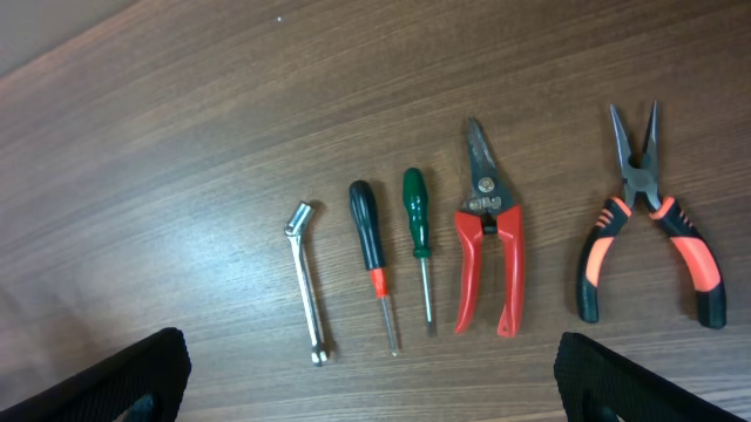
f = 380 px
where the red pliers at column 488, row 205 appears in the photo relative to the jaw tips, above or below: above
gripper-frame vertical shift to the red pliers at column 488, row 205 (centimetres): down by 4.9
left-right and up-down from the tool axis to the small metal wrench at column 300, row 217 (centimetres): left by 6.5, down by 7.7
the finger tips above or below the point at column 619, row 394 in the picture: above
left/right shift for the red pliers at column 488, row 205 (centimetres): right by 9.0
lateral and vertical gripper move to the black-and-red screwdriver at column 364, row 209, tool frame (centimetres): left by 0.8, down by 6.1
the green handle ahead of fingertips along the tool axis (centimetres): 21.6
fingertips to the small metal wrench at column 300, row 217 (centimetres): 25.6
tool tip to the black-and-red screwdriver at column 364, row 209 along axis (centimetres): 21.9
